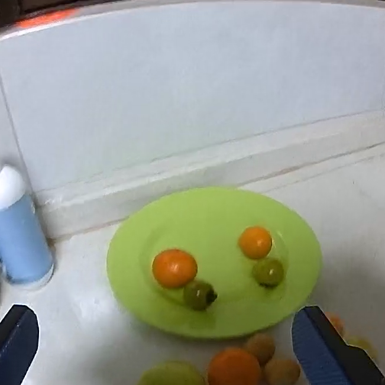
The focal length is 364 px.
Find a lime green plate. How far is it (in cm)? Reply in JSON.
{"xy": [300, 260], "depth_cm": 35.0}
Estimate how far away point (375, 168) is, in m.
0.504
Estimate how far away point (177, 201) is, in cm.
44.6
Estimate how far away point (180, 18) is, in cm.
36.0
